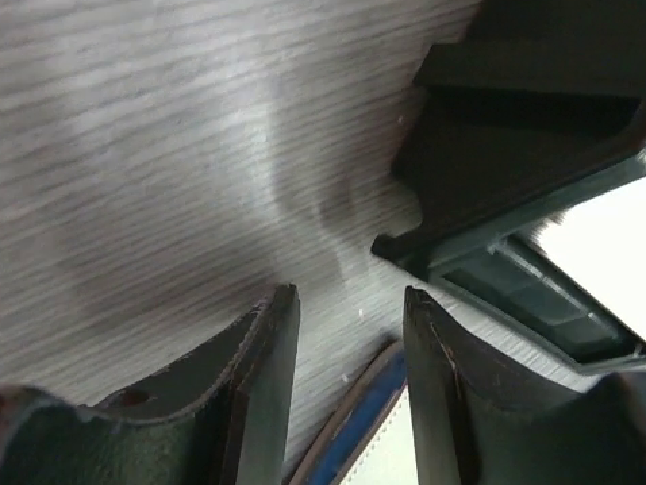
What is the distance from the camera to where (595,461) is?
0.126ft

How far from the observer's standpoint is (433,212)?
0.137m

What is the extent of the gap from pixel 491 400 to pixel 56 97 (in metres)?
0.103

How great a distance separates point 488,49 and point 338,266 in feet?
0.246

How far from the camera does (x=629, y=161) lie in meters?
0.095

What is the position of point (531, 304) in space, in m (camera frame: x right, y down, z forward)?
(0.060, 0.018, 0.149)

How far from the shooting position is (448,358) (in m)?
0.089

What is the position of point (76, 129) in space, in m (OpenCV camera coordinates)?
(-0.053, -0.024, 0.116)

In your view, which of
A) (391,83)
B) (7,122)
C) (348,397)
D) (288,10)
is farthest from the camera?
(348,397)

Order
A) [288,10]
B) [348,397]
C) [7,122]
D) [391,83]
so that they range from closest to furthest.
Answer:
[7,122], [288,10], [391,83], [348,397]

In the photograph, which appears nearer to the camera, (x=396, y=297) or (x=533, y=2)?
(x=533, y=2)

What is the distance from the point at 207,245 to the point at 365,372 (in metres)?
0.073

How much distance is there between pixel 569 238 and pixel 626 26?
50 millimetres

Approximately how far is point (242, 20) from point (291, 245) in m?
0.060

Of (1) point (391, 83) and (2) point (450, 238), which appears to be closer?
(2) point (450, 238)

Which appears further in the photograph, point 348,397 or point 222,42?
point 348,397

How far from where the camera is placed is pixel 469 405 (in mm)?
68

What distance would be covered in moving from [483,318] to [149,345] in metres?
0.126

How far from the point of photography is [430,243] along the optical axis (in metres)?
0.125

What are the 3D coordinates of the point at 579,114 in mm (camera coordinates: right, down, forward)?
(57, -28, 113)

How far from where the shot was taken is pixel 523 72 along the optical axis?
0.124 m

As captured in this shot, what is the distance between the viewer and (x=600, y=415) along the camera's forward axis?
1.46 inches

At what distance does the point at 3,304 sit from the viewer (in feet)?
0.389
